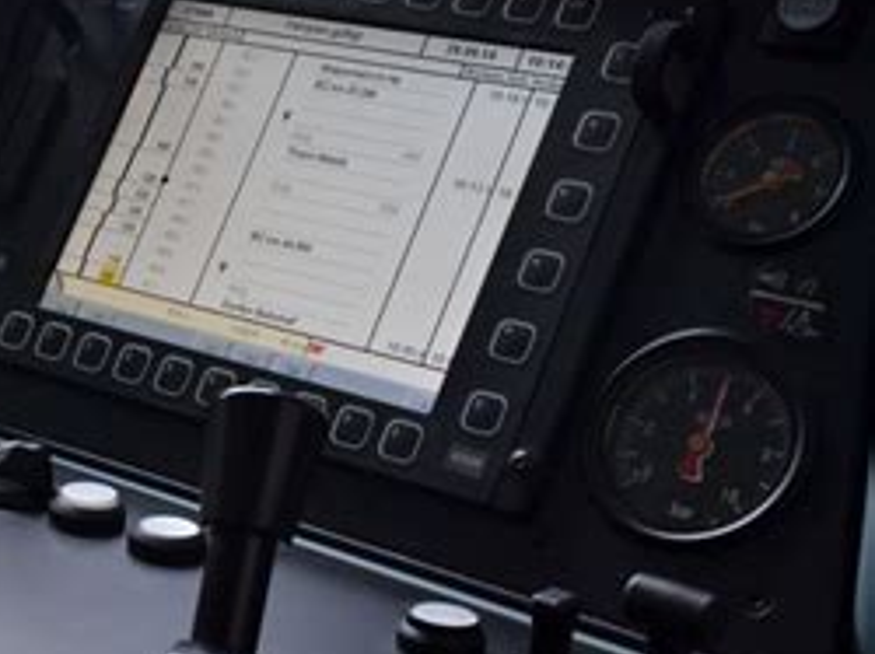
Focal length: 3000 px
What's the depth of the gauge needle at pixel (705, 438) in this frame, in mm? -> about 1215 millimetres
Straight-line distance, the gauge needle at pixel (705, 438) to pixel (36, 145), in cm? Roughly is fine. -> about 38 centimetres
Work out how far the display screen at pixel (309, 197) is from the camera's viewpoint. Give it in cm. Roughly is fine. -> about 135 centimetres
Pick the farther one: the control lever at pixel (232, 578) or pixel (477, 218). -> pixel (477, 218)
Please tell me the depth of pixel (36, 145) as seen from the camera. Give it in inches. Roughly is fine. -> about 57 inches
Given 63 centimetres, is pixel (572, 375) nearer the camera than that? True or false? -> false
